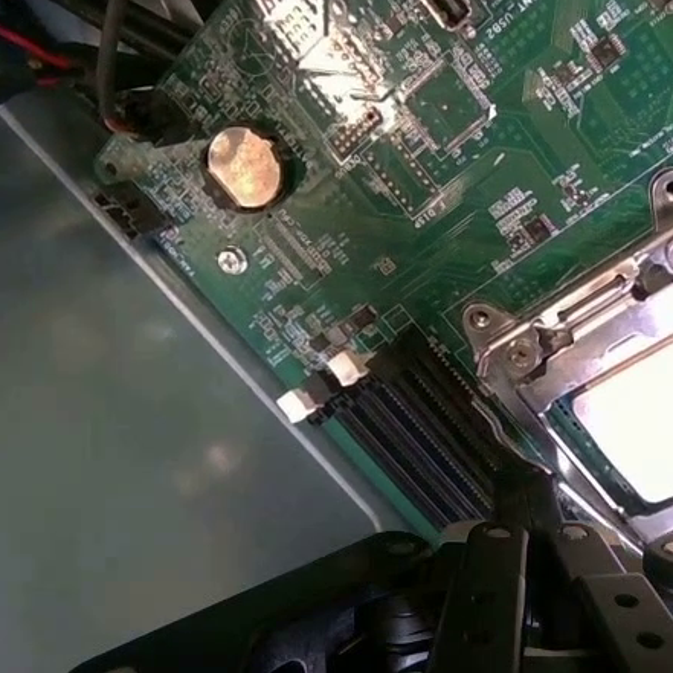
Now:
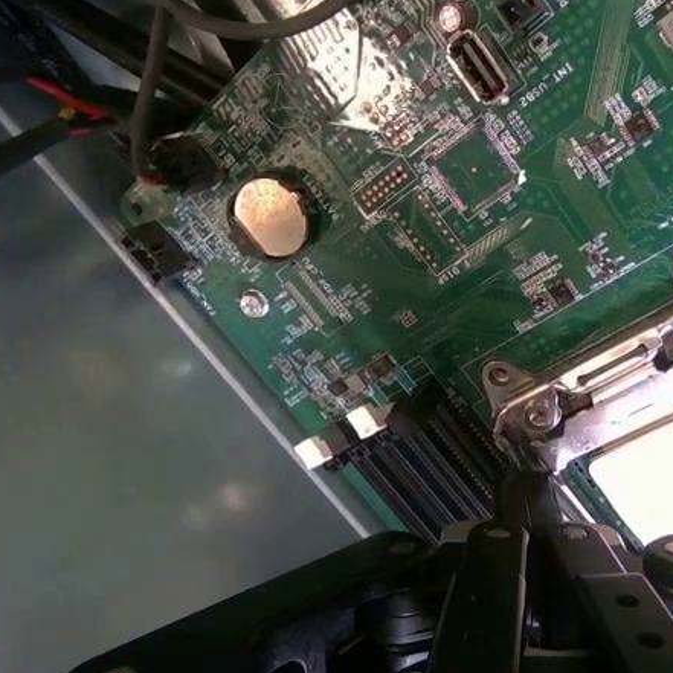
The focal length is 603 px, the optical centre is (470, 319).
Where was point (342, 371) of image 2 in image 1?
[323, 325]
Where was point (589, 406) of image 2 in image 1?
[570, 343]
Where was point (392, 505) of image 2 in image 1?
[379, 461]
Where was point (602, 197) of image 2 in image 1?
[572, 127]
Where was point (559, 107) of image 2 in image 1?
[525, 37]
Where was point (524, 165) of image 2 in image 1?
[494, 99]
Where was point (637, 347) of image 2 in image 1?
[614, 278]
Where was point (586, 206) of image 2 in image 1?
[557, 138]
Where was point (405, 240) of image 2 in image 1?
[379, 184]
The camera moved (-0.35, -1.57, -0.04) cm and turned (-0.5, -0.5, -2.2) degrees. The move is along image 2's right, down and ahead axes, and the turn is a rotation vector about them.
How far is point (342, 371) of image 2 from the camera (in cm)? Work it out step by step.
In image 1: (323, 325)
Lens distortion: small
Corrected for the turn = (323, 325) rotated by (0.5, 0.5, 2.2) degrees = (329, 314)
Disparity in y = 314 - 371 = -57 px
Pixels from centre = 314 - 319 = -5 px
Depth = (focal length × move down - pixels from centre × move ahead) / disparity = (603 × (-1.57) - (-5) × (-0.04)) / (-57) = (-946.71 - 0.2) / (-57) = -946.91 / (-57) = 16.6 cm
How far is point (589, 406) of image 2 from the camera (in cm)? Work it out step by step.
In image 1: (570, 343)
Lens distortion: small
Corrected for the turn = (570, 343) rotated by (0.5, 0.5, 2.2) degrees = (574, 342)
Disparity in y = 342 - 406 = -64 px
Pixels from centre = 342 - 319 = 23 px
Depth = (focal length × move down - pixels from centre × move ahead) / disparity = (603 × (-1.57) - 23 × (-0.04)) / (-64) = (-946.71 - (-0.92)) / (-64) = -945.79 / (-64) = 14.8 cm
